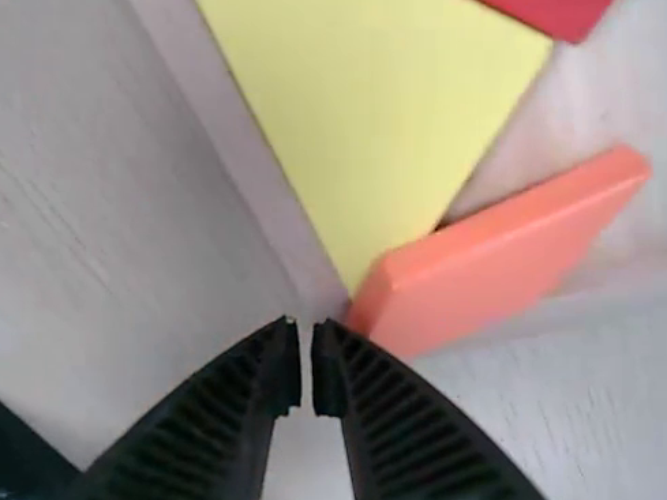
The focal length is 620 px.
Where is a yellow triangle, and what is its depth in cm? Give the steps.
Pixel: (379, 79)
Endpoints: (258, 118), (475, 2)
Span in the image = sqrt((475 - 258)^2 + (118 - 2)^2) = 246 px
Actual span: about 4.1 cm
Depth = focal length * actual span / span in the image = 620 * 4.1 / 246 = 10.3 cm
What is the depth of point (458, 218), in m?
0.125
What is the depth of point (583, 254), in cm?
12.2
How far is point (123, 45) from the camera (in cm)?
10.8
